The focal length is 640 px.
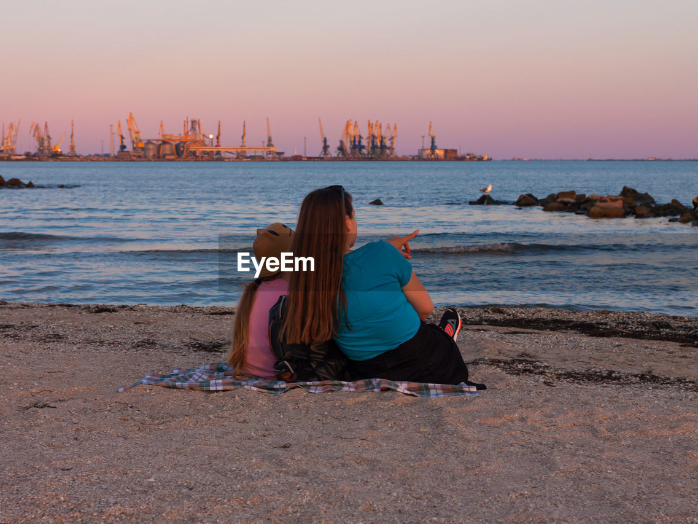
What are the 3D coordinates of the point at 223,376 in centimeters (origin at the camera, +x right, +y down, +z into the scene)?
(-71, 65, 364)

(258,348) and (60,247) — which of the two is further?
(60,247)

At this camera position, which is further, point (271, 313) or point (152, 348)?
point (152, 348)

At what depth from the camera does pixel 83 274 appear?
10.3 metres

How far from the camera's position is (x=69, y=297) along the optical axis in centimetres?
844

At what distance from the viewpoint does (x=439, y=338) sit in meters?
3.38

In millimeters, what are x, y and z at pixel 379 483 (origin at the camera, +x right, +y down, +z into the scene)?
(112, 812, 2364)

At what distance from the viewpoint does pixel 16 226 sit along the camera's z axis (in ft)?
59.4

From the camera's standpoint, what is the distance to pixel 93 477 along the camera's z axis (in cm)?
239

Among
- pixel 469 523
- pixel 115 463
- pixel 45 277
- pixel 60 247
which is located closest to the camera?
pixel 469 523

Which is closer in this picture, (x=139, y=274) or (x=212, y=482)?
(x=212, y=482)

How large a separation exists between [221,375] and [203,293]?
531 centimetres

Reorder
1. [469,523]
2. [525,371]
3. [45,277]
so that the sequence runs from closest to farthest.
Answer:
[469,523] → [525,371] → [45,277]

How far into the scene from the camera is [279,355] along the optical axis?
11.1ft

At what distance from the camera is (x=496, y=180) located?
59684mm

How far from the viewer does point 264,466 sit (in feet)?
8.24

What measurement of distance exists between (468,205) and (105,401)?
26298mm

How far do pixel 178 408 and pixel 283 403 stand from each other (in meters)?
0.53

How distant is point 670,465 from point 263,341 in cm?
198

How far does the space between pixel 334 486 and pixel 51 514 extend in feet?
3.13

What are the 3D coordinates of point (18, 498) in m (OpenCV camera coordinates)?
(-1.14, 0.81, 2.19)

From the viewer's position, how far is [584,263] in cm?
1189

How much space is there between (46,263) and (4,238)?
15.7 feet
